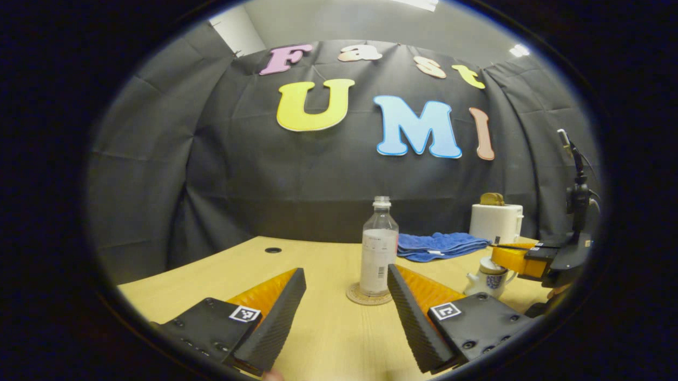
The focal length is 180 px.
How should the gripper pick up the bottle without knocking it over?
Close the jaws gently around the middle of its body and lift it straight up, keeping it upright.
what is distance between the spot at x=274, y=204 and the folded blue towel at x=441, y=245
63.1 cm.
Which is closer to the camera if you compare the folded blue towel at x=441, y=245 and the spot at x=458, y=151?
The folded blue towel at x=441, y=245.
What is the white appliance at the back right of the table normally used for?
Toasting bread
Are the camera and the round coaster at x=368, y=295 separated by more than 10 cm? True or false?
True.
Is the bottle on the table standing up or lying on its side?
The bottle is standing upright.
